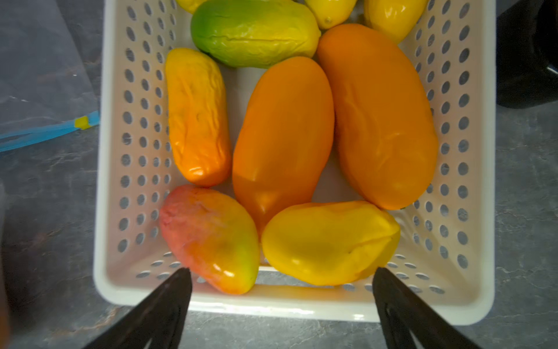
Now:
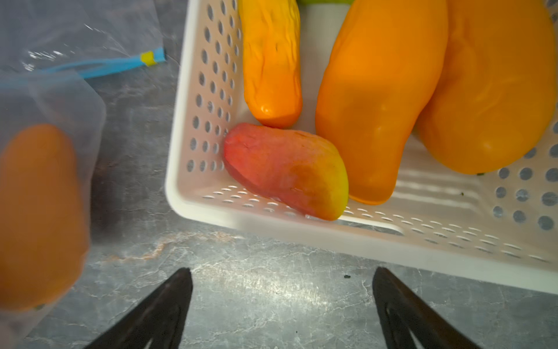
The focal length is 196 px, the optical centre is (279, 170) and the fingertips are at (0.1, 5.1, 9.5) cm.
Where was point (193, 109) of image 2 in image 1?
[118, 191]
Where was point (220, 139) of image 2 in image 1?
[159, 204]
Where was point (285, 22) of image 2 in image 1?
[205, 92]
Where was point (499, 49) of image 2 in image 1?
[382, 111]
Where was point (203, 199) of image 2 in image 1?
[136, 279]
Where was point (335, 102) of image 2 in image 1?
[247, 167]
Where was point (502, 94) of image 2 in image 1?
[390, 150]
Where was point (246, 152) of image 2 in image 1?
[167, 227]
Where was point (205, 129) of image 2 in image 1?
[137, 203]
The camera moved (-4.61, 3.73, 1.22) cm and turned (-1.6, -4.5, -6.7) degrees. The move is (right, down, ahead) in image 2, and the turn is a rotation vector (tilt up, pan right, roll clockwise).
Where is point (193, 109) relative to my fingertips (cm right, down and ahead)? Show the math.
In image 1: (118, 191)
Lens distortion: small, but non-square pixels can throw off triangulation
Estimated depth ≈ 14.0 cm
Right of the camera ≈ -6.2 cm
Down from the camera ≈ -4.1 cm
From the fingertips = (right, down, depth) - fingertips = (-6.2, -4.1, 14.0) - (0.1, 5.1, 9.5) = (-6.3, -9.2, 4.5) cm
Between the fingers? no
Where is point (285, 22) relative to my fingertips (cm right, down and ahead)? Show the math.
In image 1: (205, 92)
Lens distortion: small
Corrected for the turn = (205, 92) rotated by (1.6, 4.5, 6.7) degrees = (231, 80)
Shift in y = 80 - 22 = 58 px
Pixels from centre = 80 - 170 = -90 px
Depth = (focal length · move down - pixels from centre · move ahead) / shift = (196 · 3.73 - (-90) · 1.22) / 58 = (731.08 - (-109.8)) / 58 = 840.88 / 58 = 14.5 cm
Right of the camera ≈ 0.5 cm
Down from the camera ≈ -10.2 cm
From the fingertips = (right, down, depth) - fingertips = (0.5, -10.2, 14.5) - (0.1, 5.1, 9.5) = (0.4, -15.3, 5.0) cm
Between the fingers? no
